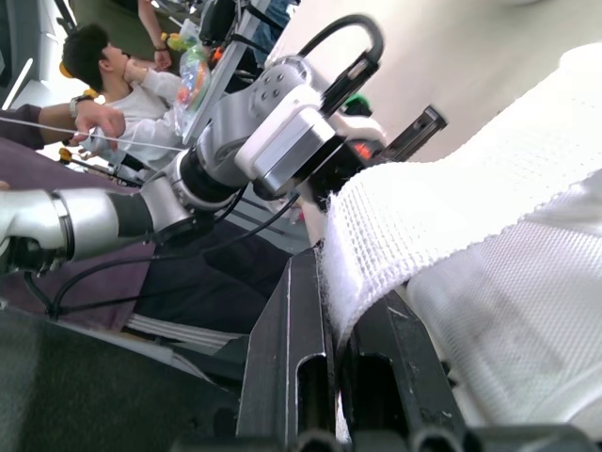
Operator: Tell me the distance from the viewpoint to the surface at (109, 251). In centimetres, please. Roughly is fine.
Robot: Around 34 centimetres.
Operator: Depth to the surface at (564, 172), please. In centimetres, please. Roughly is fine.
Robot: 6 centimetres, roughly.
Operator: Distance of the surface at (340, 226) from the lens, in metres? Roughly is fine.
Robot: I'd estimate 0.07 metres.
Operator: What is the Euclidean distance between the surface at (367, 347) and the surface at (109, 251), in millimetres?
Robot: I get 333 millimetres.
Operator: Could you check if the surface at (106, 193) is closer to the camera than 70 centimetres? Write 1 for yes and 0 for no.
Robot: 1
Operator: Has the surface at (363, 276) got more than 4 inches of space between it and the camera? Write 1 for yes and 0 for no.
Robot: 0
